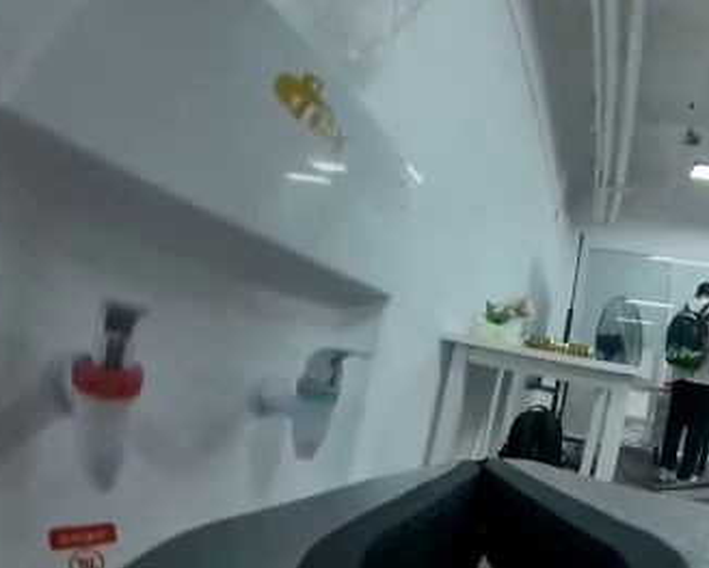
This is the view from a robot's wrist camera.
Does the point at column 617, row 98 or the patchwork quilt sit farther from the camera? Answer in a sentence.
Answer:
I'd need a view that shows the patchwork quilt, and this one doesn't.
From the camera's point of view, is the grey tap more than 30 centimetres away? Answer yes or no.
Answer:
No.
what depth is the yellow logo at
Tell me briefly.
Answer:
The scene depth at the yellow logo is 17.0 centimetres.
